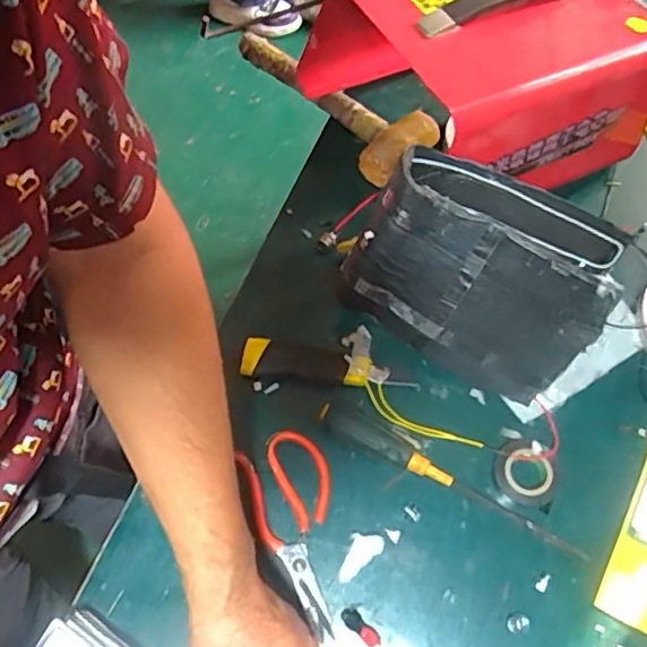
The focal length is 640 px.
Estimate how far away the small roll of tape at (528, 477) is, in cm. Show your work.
Edge pixels: (525, 439), (525, 506)
Physical size across the view: about 6.1 cm
Size in pixels = 506 - 439 = 67 px
Distance = focal length * physical size / size in pixels = 640 * 6.1 / 67 = 58.3 cm
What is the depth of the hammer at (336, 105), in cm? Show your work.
Edge pixels: (245, 32), (390, 177)
Physical size across the view: about 24.6 cm
Size in pixels = sqrt((390 - 245)^2 + (177 - 32)^2) = 205 px
Distance = focal length * physical size / size in pixels = 640 * 24.6 / 205 = 76.8 cm
